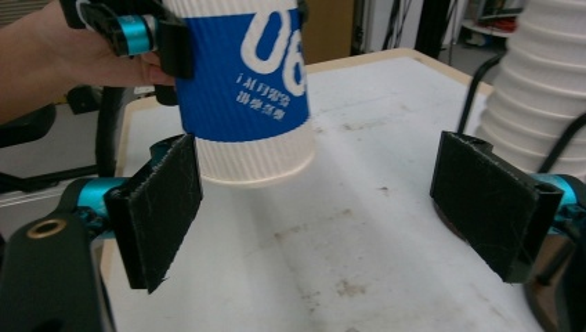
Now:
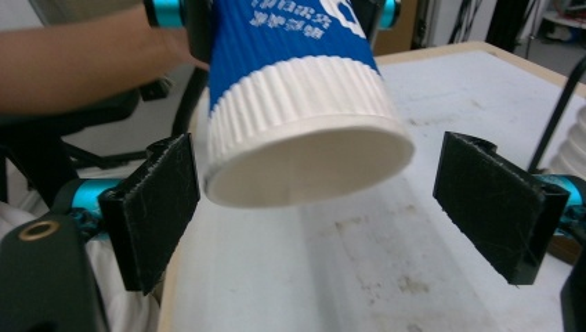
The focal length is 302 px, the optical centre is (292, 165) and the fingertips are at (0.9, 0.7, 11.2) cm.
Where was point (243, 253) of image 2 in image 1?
[179, 276]
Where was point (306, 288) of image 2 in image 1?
[245, 305]
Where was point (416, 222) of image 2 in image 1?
[352, 225]
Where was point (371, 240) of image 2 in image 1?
[310, 247]
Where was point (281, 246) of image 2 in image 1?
[219, 264]
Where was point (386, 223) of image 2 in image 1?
[324, 229]
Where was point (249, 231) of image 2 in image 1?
[185, 252]
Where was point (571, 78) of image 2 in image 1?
[475, 78]
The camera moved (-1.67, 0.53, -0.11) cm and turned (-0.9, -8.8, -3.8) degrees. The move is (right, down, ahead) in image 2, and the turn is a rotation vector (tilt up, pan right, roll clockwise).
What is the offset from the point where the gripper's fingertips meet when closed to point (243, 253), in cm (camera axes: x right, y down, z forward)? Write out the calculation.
Match in image 1: (179, 276)
Lens distortion: small
Corrected for the turn = (179, 276) rotated by (0.9, 8.8, 3.8) degrees = (223, 260)
Disparity in x = 223 - 243 = -20 px
Pixels from centre = 223 - 292 = -69 px
Depth = (focal length × move right - pixels from centre × move ahead) / disparity = (302 × (-1.67) - (-69) × (-0.11)) / (-20) = (-504.34 - 7.59) / (-20) = -511.93 / (-20) = 25.6 cm
Right of the camera = (x - centre x) × depth / focal length = (243 - 292) × 25.6 / 302 = -4.2 cm
Down from the camera = (y - centre y) × depth / focal length = (253 - 165) × 25.6 / 302 = 7.5 cm
Offset = (right, down, depth) - fingertips = (-4.2, 7.5, 25.6) - (0.9, 0.7, 11.2) = (-5.1, 6.8, 14.4) cm
Between the fingers? no
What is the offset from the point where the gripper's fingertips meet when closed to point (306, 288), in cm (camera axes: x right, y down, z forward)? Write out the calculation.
Match in image 1: (245, 305)
Lens distortion: small
Corrected for the turn = (245, 305) rotated by (0.9, 8.8, 3.8) degrees = (283, 296)
Disparity in x = 283 - 306 = -23 px
Pixels from centre = 283 - 292 = -9 px
Depth = (focal length × move right - pixels from centre × move ahead) / disparity = (302 × (-1.67) - (-9) × (-0.11)) / (-23) = (-504.34 - 0.99) / (-23) = -505.33 / (-23) = 22.0 cm
Right of the camera = (x - centre x) × depth / focal length = (306 - 292) × 22.0 / 302 = 1.0 cm
Down from the camera = (y - centre y) × depth / focal length = (288 - 165) × 22.0 / 302 = 9.0 cm
Offset = (right, down, depth) - fingertips = (1.0, 9.0, 22.0) - (0.9, 0.7, 11.2) = (0.1, 8.3, 10.8) cm
Between the fingers? no
